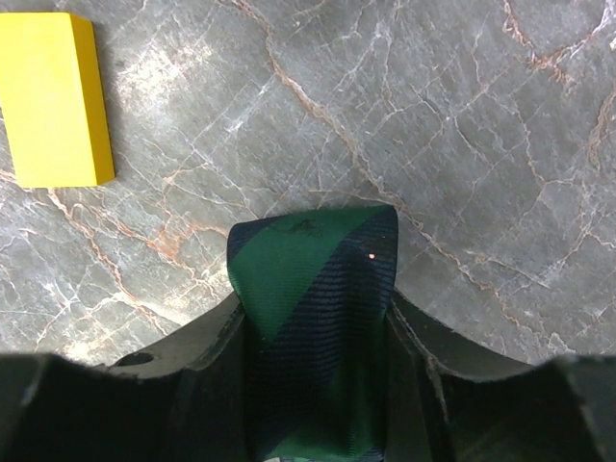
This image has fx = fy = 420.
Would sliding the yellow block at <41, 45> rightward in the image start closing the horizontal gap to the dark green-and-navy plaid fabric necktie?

yes

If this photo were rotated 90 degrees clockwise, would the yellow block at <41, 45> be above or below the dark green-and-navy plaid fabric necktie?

above

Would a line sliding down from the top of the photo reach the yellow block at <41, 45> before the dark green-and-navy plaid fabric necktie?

yes

